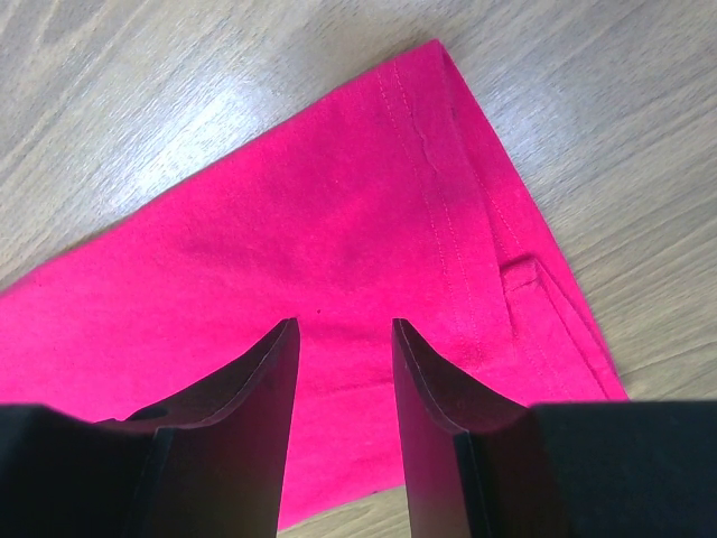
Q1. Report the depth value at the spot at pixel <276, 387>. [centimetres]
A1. 10.9

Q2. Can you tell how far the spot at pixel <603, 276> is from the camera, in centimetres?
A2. 19.6

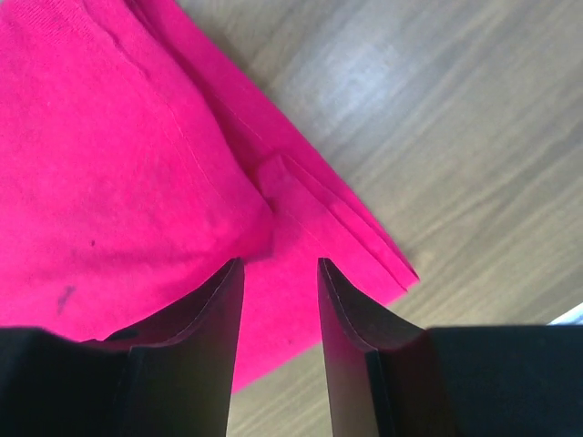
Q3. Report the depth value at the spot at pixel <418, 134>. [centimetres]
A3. 16.1

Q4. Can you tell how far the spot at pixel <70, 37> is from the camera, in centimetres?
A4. 12.7

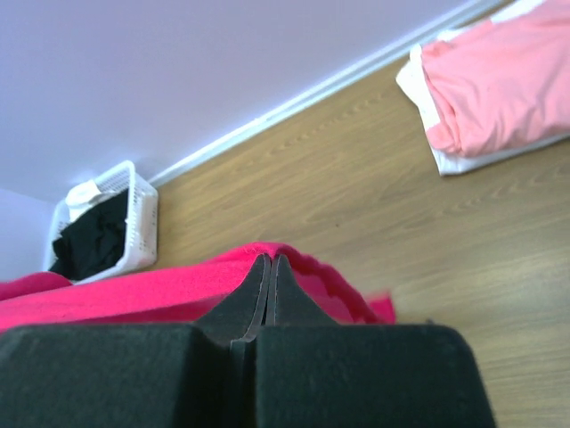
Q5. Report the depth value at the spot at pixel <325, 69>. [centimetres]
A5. 66.7

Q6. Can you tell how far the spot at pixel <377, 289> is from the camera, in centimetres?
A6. 52.1

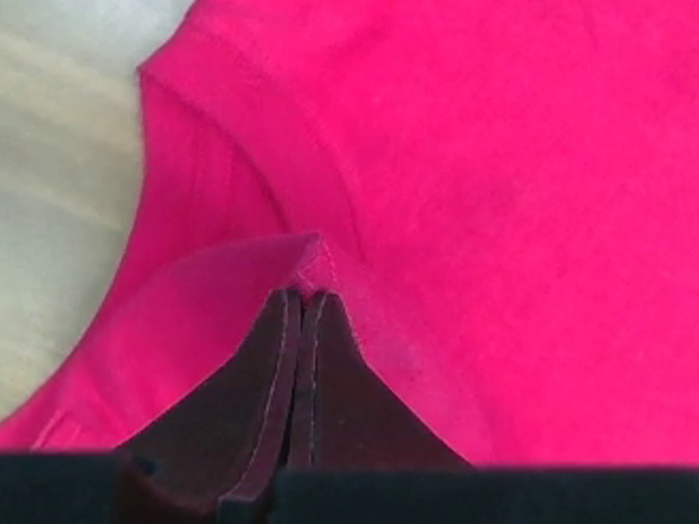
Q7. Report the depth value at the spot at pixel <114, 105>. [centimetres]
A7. 24.5

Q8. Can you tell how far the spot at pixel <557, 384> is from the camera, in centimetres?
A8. 28.6

